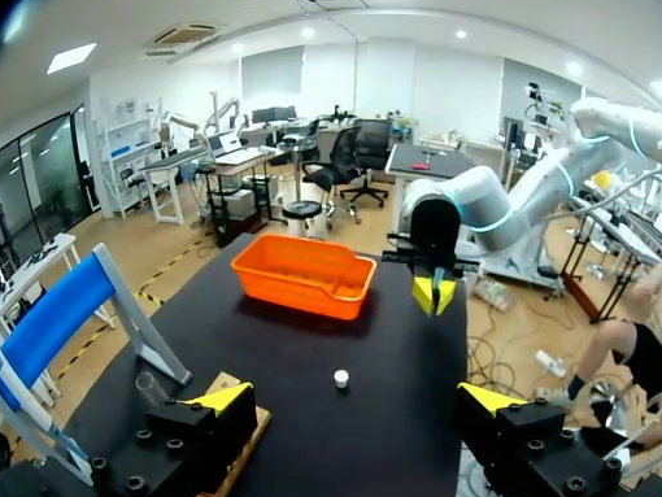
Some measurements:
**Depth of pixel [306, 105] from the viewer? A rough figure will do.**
about 509 centimetres

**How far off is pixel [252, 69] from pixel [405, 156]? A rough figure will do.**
about 502 centimetres

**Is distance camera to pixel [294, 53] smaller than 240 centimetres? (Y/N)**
N

